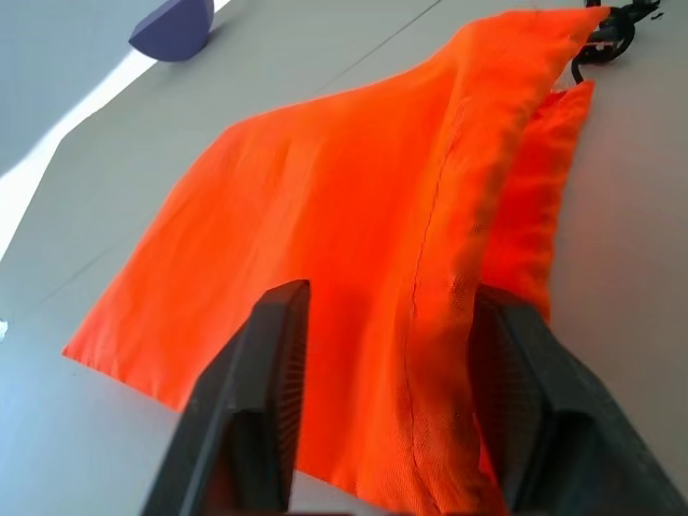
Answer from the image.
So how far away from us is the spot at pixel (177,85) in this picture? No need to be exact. About 18 in
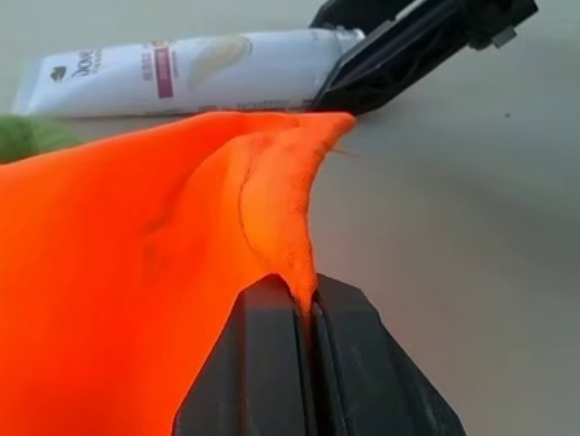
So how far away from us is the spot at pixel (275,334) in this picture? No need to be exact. About 3 in
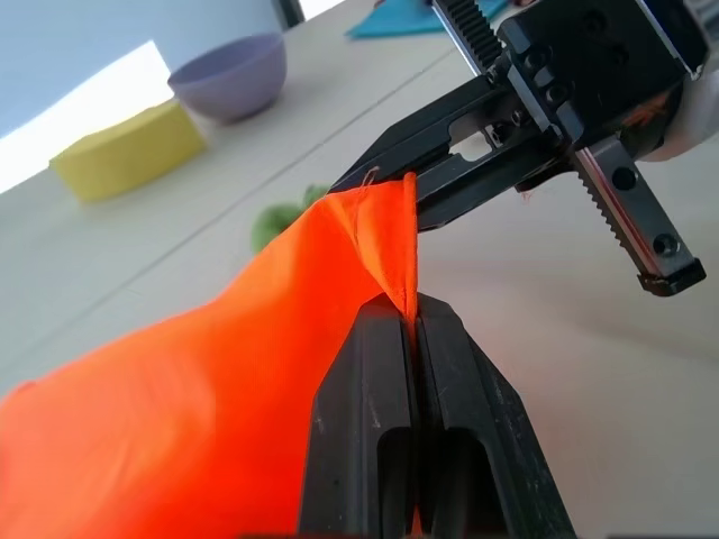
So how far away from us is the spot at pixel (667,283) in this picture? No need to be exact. About 5 in
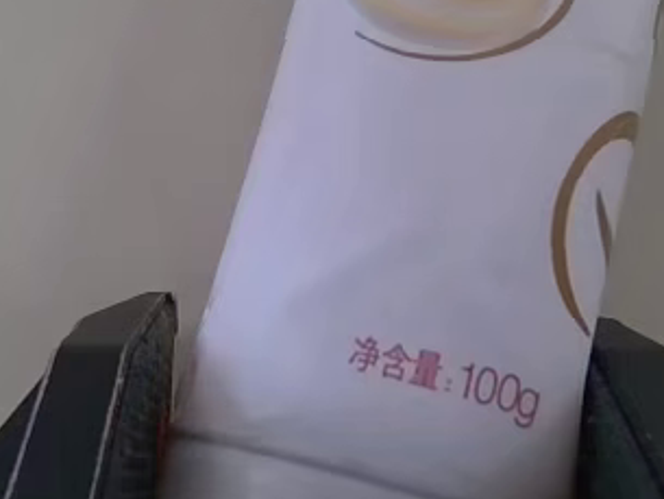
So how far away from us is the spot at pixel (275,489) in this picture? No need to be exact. About 3 in
